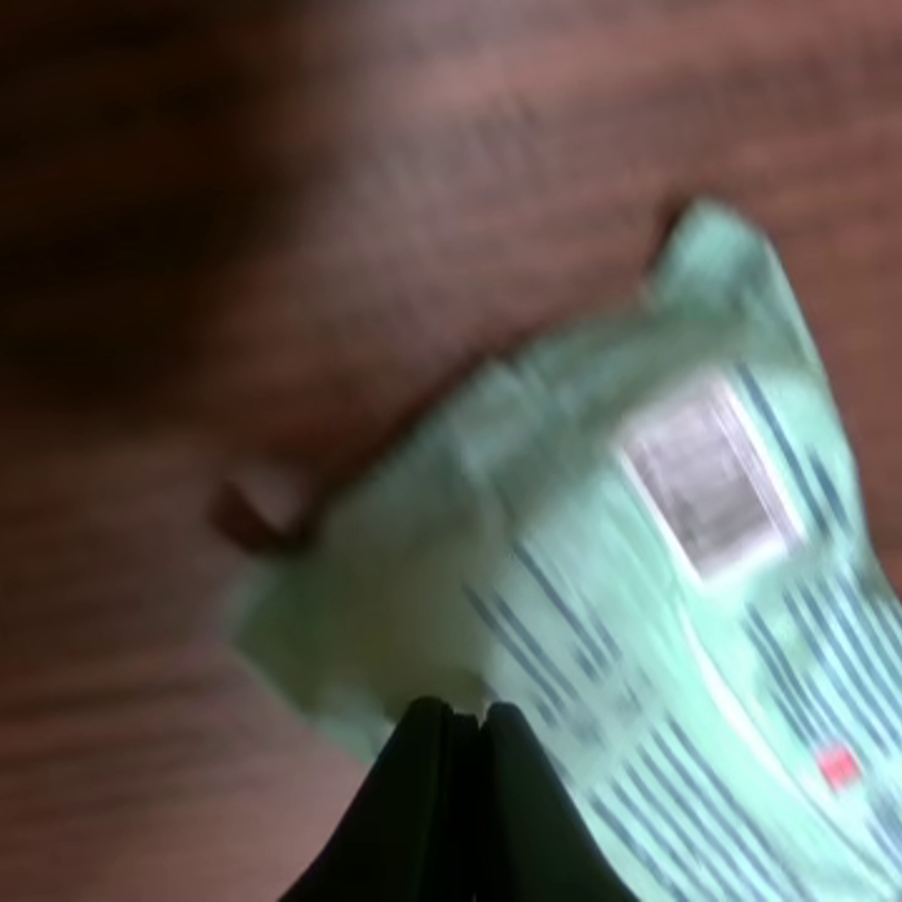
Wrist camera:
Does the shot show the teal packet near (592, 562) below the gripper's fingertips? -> no
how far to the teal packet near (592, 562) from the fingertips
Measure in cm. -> 2.6
